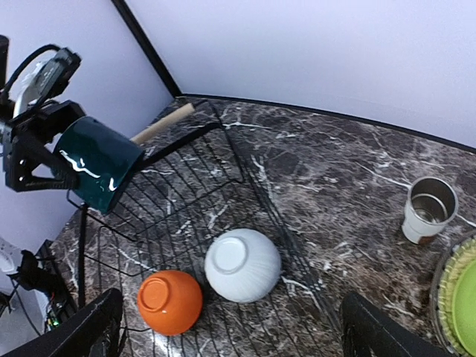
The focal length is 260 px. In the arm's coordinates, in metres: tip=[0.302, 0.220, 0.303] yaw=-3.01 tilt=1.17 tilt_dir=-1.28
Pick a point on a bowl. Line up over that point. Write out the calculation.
Bowl: at (242, 260)
Going straight down, the gripper lands at: (304, 339)
Error right in the picture ≈ -0.063 m
Error up in the picture ≈ 0.106 m
Picture right, in the arm's axes = (cos(yaw), sin(yaw)) = (cos(-3.01), sin(-3.01)) = (-0.991, -0.131)
Picture up, in the arm's axes = (-sin(yaw), cos(yaw)) = (0.131, -0.991)
Move = error right × picture right + error up × picture up = -0.063 × (-0.991, -0.131) + 0.106 × (0.131, -0.991) = (0.076, -0.097) m
Goal = tip + move = (0.302, 0.220) + (0.076, -0.097) = (0.378, 0.123) m
Distance to move = √(0.076² + (-0.097)²) = 0.123 m
Lined up already (within 0.02 m)? 0.123 ≥ 0.02, so no
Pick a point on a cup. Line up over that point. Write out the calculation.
Cup: at (432, 201)
Going straight down, the gripper lands at: (304, 339)
Error right in the picture ≈ 0.239 m
Error up in the picture ≈ 0.153 m
Picture right, in the arm's axes = (cos(yaw), sin(yaw)) = (cos(-3.01), sin(-3.01)) = (-0.991, -0.131)
Picture up, in the arm's axes = (-sin(yaw), cos(yaw)) = (0.131, -0.991)
Move = error right × picture right + error up × picture up = 0.239 × (-0.991, -0.131) + 0.153 × (0.131, -0.991) = (-0.217, -0.183) m
Goal = tip + move = (0.302, 0.220) + (-0.217, -0.183) = (0.085, 0.037) m
Distance to move = √((-0.217)² + (-0.183)²) = 0.284 m
Lined up already (within 0.02 m)? 0.284 ≥ 0.02, so no
